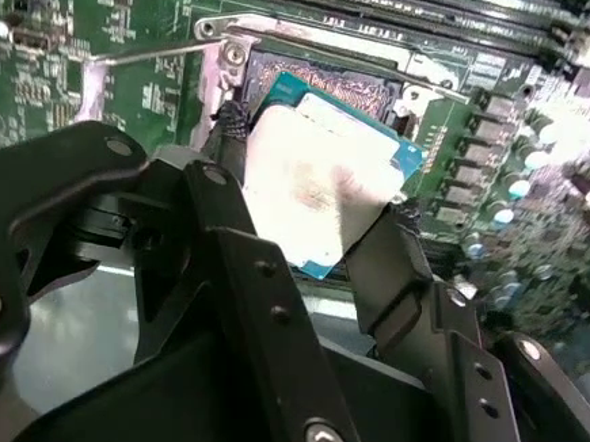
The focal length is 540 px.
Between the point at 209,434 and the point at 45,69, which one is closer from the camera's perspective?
the point at 209,434

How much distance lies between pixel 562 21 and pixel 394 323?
0.451 ft

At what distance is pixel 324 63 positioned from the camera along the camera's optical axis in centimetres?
20.4

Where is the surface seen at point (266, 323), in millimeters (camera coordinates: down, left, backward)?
(14, 4, -75)

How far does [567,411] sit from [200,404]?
0.229 feet

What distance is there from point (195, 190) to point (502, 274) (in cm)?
20.5

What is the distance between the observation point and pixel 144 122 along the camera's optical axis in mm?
221

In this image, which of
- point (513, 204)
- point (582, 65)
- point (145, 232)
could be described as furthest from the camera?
point (513, 204)

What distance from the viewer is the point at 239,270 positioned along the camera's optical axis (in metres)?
0.082

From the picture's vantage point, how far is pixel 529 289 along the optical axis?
0.893 feet

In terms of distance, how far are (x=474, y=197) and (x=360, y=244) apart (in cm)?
10.5

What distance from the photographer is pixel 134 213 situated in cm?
10.0

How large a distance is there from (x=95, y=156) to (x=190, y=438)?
0.179ft

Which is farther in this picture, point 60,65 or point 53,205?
point 60,65

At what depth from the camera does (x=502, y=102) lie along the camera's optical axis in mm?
210

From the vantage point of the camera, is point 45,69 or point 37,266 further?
point 45,69

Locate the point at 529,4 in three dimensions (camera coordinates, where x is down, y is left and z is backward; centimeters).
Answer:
(-7.6, -8.3, -19.2)

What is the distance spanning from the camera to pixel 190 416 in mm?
65

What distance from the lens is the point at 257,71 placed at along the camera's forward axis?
203 mm

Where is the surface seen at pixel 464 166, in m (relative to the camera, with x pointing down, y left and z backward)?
(-0.023, -0.070, -0.226)

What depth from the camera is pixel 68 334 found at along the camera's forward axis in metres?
0.221

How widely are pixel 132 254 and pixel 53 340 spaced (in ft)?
0.454

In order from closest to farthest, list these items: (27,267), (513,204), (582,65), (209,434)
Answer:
(209,434) < (27,267) < (582,65) < (513,204)
